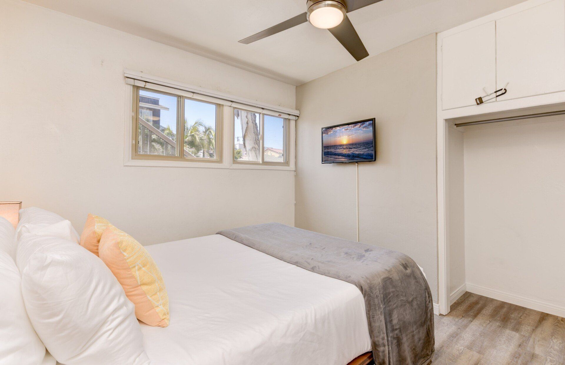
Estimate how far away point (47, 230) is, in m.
1.226
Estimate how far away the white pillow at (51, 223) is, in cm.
157.2
